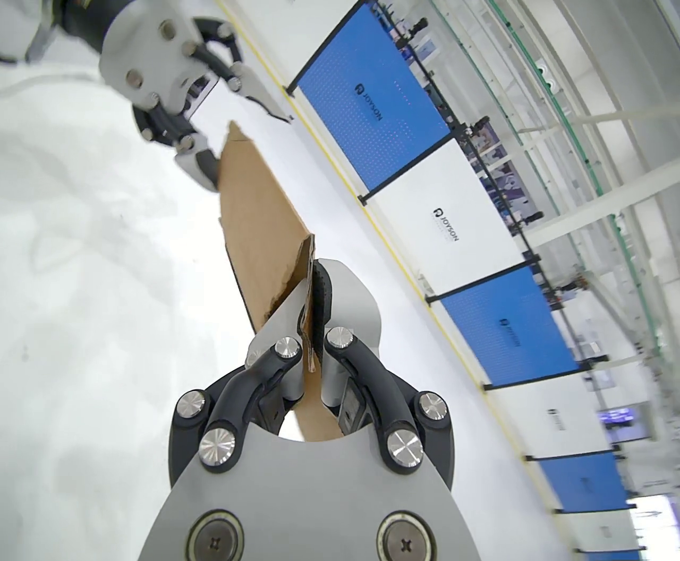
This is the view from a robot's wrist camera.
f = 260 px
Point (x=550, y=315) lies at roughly 2.44 m from the camera.
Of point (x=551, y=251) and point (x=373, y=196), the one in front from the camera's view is point (x=373, y=196).
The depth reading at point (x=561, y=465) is 2.94 m.
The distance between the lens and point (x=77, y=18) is 0.14 m.
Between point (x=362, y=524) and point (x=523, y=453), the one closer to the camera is point (x=362, y=524).
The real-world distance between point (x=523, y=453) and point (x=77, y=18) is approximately 5.09 m.
